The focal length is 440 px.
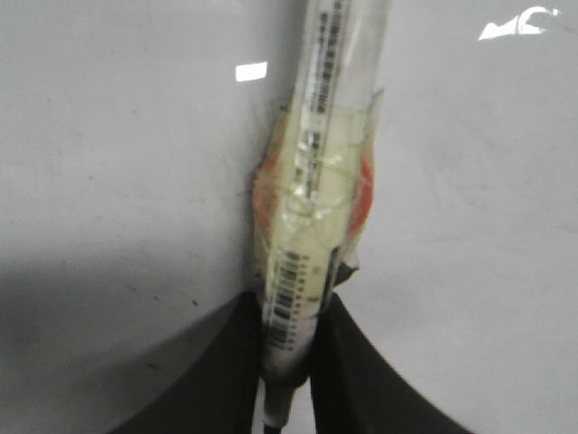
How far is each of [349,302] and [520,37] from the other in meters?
0.082

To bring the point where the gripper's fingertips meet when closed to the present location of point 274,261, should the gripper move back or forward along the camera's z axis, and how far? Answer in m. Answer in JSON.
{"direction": "back", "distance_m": 0.021}

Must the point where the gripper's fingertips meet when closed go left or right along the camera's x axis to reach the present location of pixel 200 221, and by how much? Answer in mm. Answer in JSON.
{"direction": "left", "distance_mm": 22}

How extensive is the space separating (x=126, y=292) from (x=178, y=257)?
0.054ft

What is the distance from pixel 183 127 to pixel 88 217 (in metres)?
0.032

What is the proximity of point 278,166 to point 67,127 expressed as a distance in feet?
0.158

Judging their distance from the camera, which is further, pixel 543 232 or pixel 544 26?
pixel 543 232

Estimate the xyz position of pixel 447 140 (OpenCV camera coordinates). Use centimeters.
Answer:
(4.1, -1.5, 11.7)

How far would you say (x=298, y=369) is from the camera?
0.332 feet

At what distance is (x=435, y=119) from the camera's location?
11.5cm

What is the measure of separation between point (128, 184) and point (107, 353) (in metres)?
0.048

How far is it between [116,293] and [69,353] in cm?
2.2

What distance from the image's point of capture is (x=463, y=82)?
11.3cm

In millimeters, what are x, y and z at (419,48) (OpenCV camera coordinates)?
(31, -36, 107)

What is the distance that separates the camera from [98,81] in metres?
0.097

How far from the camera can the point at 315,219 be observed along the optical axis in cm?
8.8

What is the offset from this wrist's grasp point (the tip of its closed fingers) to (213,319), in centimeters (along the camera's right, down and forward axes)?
(-2.0, -0.1, 0.4)

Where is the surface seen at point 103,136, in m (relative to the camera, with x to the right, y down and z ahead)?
(-0.042, -0.014, 0.101)

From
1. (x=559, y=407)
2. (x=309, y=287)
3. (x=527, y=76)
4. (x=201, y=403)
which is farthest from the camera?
(x=559, y=407)

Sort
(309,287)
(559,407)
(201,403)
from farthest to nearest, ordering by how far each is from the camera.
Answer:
(559,407), (309,287), (201,403)

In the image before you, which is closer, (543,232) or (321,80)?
(321,80)

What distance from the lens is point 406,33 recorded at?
0.106 metres

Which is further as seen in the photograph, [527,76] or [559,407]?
[559,407]

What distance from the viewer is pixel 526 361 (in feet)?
0.496

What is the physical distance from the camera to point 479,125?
11.7 centimetres

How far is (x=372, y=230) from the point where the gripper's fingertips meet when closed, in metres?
0.034

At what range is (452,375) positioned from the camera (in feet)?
0.482
